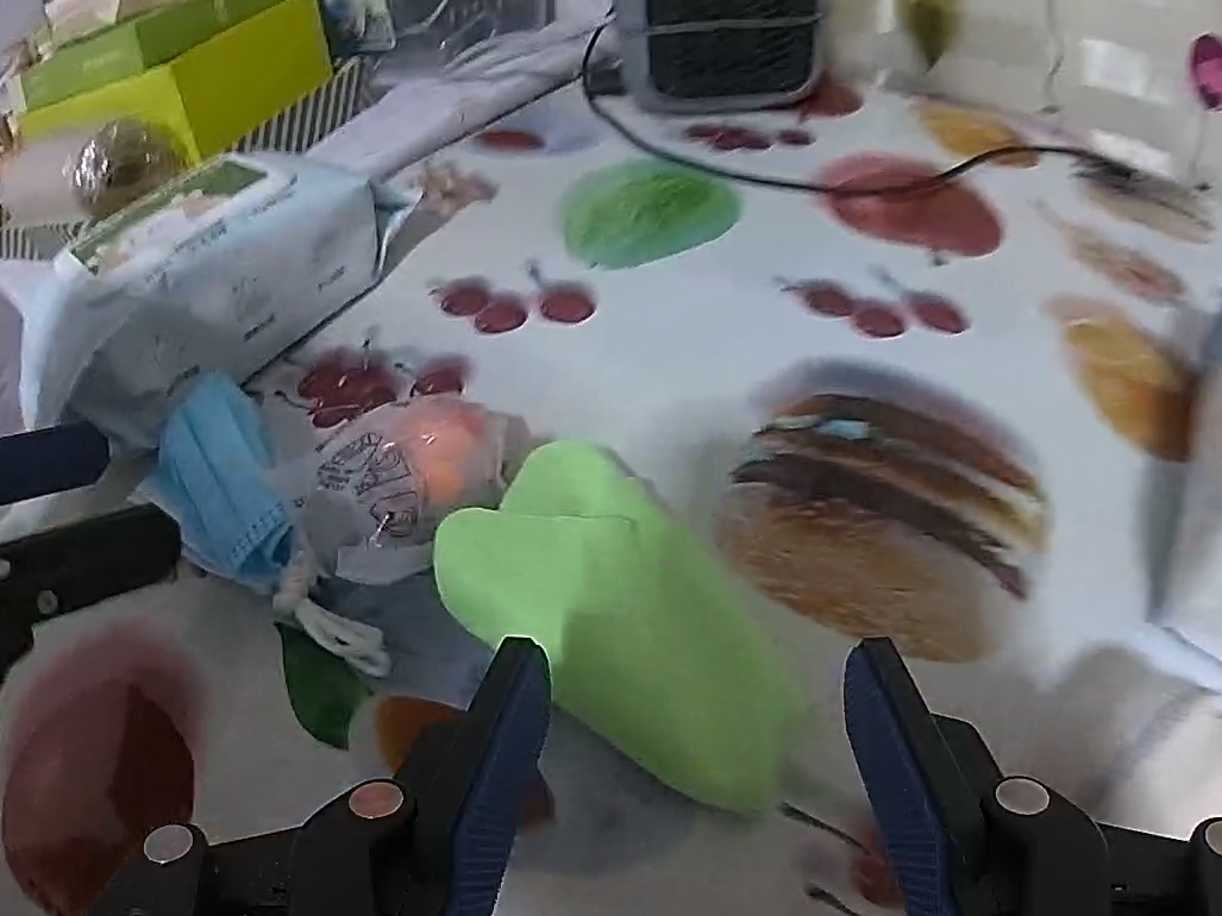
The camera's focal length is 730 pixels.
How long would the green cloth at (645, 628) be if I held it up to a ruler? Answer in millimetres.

85 millimetres.

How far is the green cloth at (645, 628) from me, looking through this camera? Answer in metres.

0.154 metres.

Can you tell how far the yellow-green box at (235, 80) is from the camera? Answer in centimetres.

34.7 centimetres.

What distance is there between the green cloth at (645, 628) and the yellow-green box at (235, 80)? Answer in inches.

17.3 inches.

